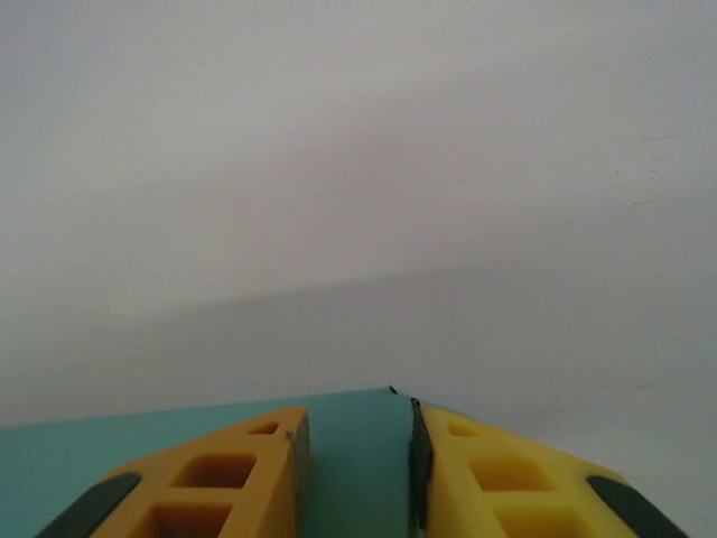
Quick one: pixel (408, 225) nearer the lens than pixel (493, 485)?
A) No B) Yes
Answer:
A
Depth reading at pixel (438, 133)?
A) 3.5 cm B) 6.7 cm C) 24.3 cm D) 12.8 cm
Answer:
C
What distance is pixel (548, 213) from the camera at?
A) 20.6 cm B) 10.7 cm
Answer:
A
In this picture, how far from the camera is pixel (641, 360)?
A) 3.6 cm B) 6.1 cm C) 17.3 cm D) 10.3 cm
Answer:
C
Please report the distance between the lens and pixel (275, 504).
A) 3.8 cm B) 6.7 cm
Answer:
B
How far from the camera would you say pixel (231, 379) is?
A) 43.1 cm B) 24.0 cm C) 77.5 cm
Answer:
B
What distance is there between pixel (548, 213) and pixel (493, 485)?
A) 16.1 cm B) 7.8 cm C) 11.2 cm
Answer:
A
